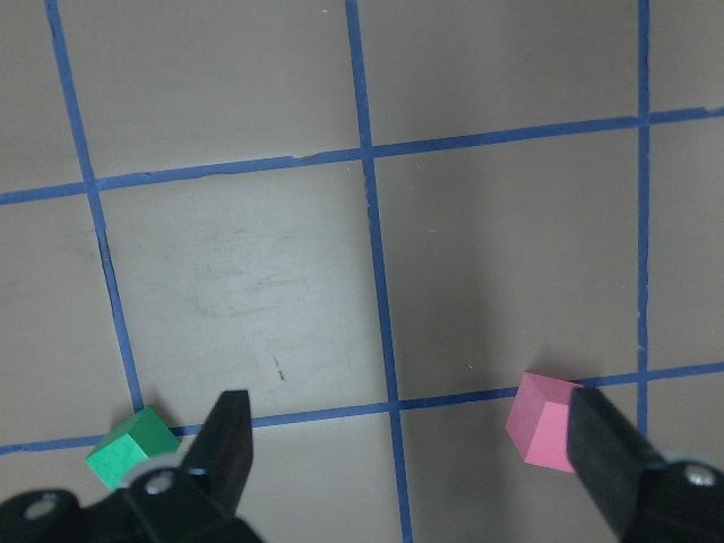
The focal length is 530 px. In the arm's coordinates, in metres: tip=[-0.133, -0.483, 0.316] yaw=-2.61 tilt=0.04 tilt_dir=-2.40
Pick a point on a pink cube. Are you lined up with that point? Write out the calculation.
Pink cube: pixel (536, 424)
Where the gripper would land: (377, 243)
Gap right in the image: about 0.131 m
Gap up in the image: about -0.149 m
Image right, in the arm's axes = (cos(yaw), sin(yaw)) = (cos(-2.61), sin(-2.61)) = (-0.862, -0.507)
Image up, in the arm's axes = (-sin(yaw), cos(yaw)) = (0.507, -0.862)
Move = gap right * image right + gap up * image up = 0.131 * (-0.862, -0.507) + (-0.149) * (0.507, -0.862) = (-0.188, 0.062) m
Target = tip + move = (-0.133, -0.483) + (-0.188, 0.062) = (-0.321, -0.421) m
Distance to move = sqrt((-0.188)^2 + 0.062^2) = 0.198 m
Lined up (within 0.02 m)? 0.198 >= 0.02, so no
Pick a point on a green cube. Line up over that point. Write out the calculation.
Green cube: pixel (141, 438)
Where the gripper would land: (377, 243)
Gap right in the image: about -0.208 m
Gap up in the image: about -0.163 m
Image right, in the arm's axes = (cos(yaw), sin(yaw)) = (cos(-2.61), sin(-2.61)) = (-0.862, -0.507)
Image up, in the arm's axes = (-sin(yaw), cos(yaw)) = (0.507, -0.862)
Move = gap right * image right + gap up * image up = -0.208 * (-0.862, -0.507) + (-0.163) * (0.507, -0.862) = (0.097, 0.246) m
Target = tip + move = (-0.133, -0.483) + (0.097, 0.246) = (-0.036, -0.237) m
Distance to move = sqrt(0.097^2 + 0.246^2) = 0.264 m
Lined up before the move (within 0.02 m)? 0.264 >= 0.02, so no
